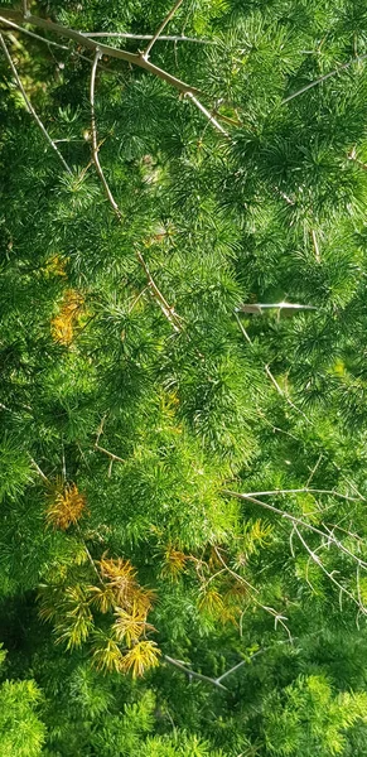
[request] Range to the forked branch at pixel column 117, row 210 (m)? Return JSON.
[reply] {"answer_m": 1.28}
